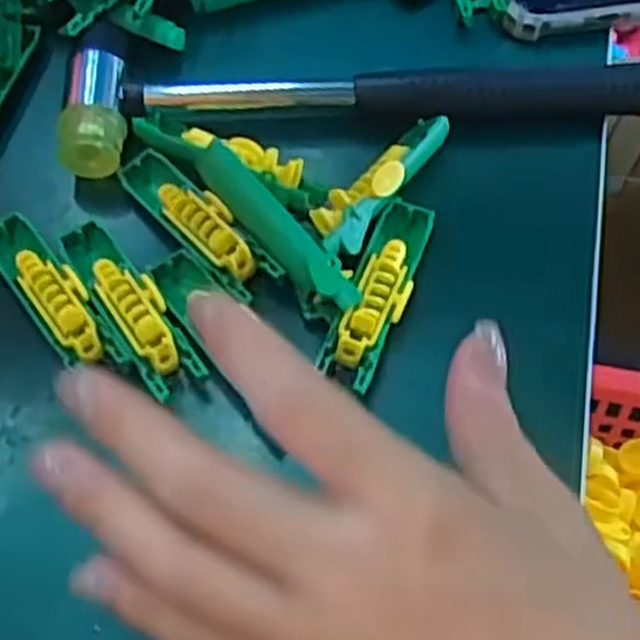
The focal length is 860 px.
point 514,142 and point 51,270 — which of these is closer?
point 51,270

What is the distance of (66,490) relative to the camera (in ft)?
0.69

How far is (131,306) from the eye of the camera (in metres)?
0.29

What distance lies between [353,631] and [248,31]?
26.7cm

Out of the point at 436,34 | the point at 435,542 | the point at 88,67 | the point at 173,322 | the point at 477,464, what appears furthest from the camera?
the point at 436,34

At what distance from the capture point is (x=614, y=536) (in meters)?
0.34

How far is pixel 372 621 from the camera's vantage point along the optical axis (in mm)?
187

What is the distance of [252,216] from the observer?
301 mm

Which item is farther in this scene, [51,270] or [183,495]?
[51,270]

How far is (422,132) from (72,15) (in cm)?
14.7

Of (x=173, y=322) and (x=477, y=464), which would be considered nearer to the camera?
(x=477, y=464)

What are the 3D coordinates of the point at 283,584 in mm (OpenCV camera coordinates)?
(-8, 60, 192)

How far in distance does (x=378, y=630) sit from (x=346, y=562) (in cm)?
1.6

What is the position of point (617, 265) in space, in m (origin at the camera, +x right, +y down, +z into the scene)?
(0.330, -0.060, 0.975)

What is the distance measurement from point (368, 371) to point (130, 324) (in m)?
0.08

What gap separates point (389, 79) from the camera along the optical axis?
33.6 cm

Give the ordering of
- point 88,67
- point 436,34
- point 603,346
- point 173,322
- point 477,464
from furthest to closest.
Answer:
point 603,346 > point 436,34 > point 88,67 > point 173,322 > point 477,464

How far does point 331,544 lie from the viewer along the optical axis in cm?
18.9

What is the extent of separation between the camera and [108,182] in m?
0.33

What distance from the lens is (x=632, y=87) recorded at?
33.9 cm

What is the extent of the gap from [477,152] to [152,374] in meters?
0.16

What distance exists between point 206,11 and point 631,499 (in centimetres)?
27.0

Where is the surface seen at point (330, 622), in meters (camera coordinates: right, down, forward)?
(0.002, 0.067, 0.190)
